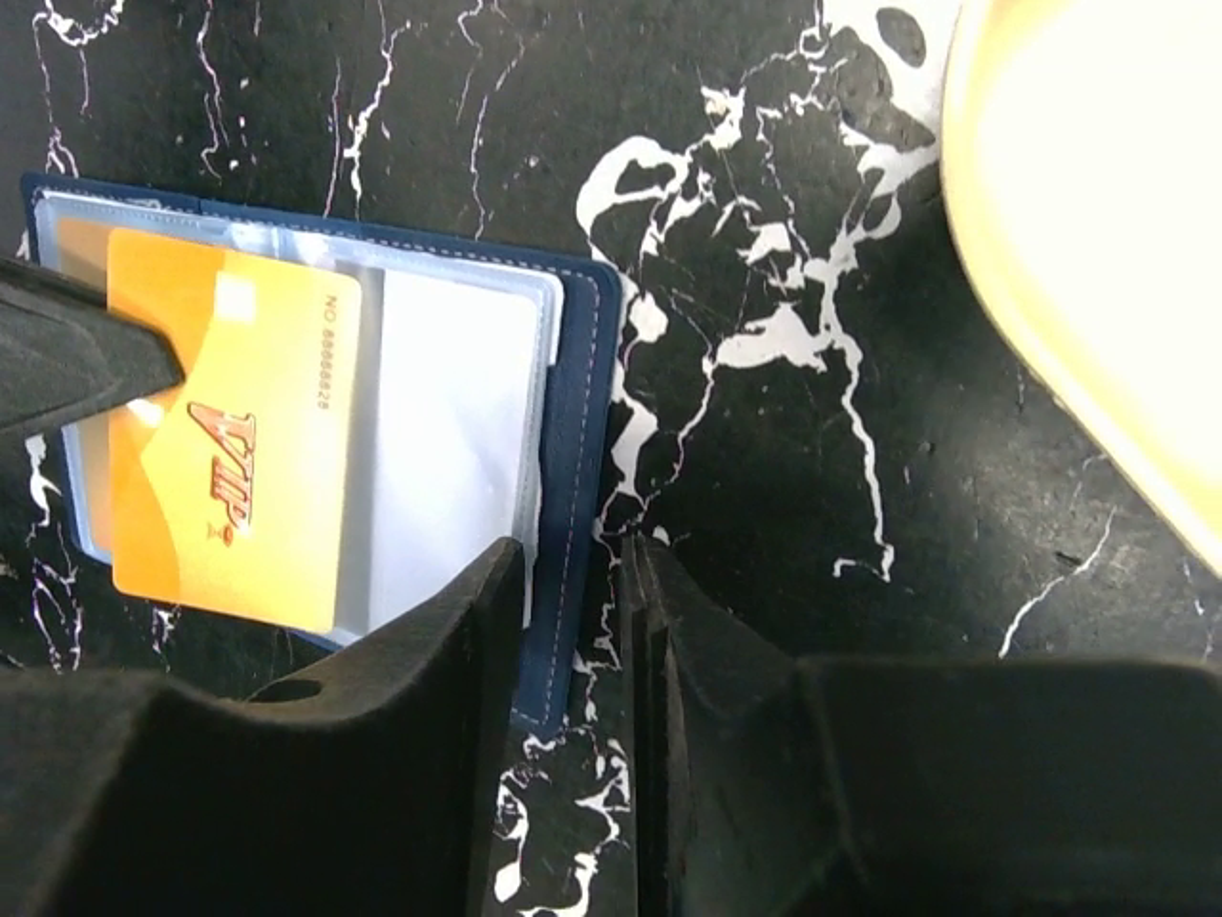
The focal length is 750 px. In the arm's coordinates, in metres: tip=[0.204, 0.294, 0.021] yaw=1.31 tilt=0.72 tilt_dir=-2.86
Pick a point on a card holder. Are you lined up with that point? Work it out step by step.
Card holder: at (583, 348)
Going straight down, the gripper lands at: (584, 540)
Error right in the image ≈ -0.001 m
Error up in the image ≈ 0.039 m
Image right, in the arm's axes = (cos(yaw), sin(yaw)) = (cos(1.31), sin(1.31)) = (0.258, 0.966)
Image up, in the arm's axes = (-sin(yaw), cos(yaw)) = (-0.966, 0.258)
Move = error right · image right + error up · image up = -0.001 · (0.258, 0.966) + 0.039 · (-0.966, 0.258) = (-0.038, 0.009) m
New position = tip + move = (0.204, 0.294) + (-0.038, 0.009) = (0.166, 0.303) m
Length of the move = √((-0.038)² + 0.009²) = 0.039 m
Lined up (within 0.02 m)? 0.039 ≥ 0.02, so no
